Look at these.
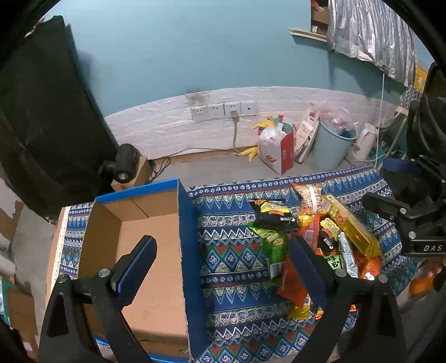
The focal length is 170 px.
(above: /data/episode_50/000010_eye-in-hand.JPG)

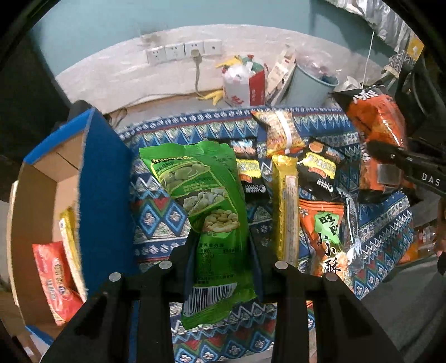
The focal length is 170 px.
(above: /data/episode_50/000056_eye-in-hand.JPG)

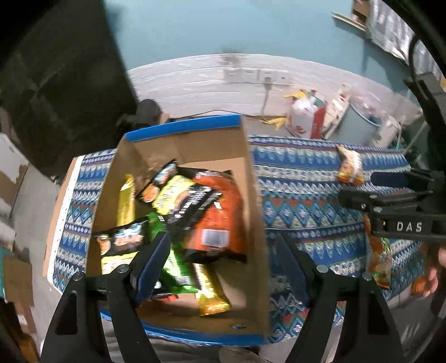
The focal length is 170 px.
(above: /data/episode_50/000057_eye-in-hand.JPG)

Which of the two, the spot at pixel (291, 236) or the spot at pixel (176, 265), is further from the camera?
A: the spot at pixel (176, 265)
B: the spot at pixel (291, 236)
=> B
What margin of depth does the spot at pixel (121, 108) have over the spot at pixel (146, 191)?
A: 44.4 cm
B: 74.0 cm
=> A
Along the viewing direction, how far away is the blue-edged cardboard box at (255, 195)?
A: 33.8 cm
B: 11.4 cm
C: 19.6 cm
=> C
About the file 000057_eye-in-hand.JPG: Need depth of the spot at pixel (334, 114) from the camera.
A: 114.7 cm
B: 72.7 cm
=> B
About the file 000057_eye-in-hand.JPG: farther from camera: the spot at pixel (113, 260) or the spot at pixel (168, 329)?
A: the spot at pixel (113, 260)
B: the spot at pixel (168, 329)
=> A
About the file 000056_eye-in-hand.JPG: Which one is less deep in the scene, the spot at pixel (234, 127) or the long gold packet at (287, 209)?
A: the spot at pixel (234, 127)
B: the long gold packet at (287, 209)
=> B
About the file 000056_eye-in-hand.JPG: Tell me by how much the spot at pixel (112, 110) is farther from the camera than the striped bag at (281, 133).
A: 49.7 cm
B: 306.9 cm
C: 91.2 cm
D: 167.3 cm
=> A
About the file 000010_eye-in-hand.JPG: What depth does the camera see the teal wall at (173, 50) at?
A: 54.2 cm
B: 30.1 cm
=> A
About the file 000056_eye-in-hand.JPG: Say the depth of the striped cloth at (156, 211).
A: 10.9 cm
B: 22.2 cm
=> B
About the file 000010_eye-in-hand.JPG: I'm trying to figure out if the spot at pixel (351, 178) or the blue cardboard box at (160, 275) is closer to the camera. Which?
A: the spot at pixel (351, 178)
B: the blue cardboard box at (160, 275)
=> B
